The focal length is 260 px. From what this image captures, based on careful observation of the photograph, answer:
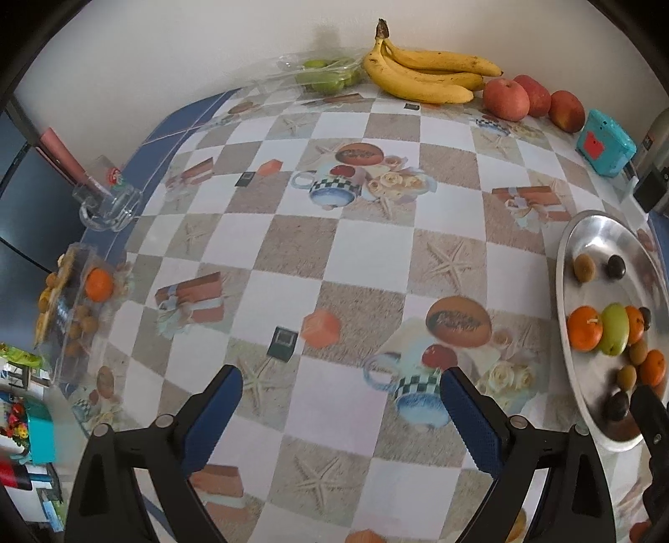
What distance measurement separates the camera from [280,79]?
302mm

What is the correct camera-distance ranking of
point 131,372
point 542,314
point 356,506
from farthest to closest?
point 131,372 > point 542,314 > point 356,506

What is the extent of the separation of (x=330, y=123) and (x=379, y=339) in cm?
27.7

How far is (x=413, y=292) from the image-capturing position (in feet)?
0.629

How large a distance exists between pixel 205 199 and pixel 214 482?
30.7cm

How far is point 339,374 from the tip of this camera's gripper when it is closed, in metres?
0.052

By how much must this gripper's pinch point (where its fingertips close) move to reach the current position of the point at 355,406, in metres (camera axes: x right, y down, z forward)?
(0.012, 0.044, 0.037)

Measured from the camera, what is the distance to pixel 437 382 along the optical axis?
164mm

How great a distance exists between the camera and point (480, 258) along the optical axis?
192 mm

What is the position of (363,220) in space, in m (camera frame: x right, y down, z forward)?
(0.022, -0.066, 0.222)

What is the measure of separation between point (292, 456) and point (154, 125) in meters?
0.898

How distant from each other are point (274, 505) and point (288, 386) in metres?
0.102

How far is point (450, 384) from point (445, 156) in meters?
0.243

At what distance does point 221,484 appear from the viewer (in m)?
0.154

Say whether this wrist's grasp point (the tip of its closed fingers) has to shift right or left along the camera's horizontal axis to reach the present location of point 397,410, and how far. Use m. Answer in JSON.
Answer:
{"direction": "right", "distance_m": 0.041}

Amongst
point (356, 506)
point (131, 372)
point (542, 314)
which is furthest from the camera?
point (131, 372)

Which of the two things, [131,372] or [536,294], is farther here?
[131,372]

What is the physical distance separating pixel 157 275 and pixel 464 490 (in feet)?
1.193

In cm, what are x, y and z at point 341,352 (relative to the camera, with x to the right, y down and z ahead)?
(0.2, 4.2, 18.3)

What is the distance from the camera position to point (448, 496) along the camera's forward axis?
0.428ft

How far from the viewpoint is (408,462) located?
0.148 meters

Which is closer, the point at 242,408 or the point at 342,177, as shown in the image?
the point at 242,408

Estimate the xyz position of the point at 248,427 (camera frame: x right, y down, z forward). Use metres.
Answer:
(-0.070, 0.104, 0.173)

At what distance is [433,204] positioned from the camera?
8.56 inches

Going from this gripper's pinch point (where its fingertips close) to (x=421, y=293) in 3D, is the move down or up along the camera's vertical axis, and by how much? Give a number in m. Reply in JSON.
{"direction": "up", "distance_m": 0.036}

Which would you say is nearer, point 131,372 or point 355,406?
point 355,406

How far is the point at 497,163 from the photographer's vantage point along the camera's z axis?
0.224 m
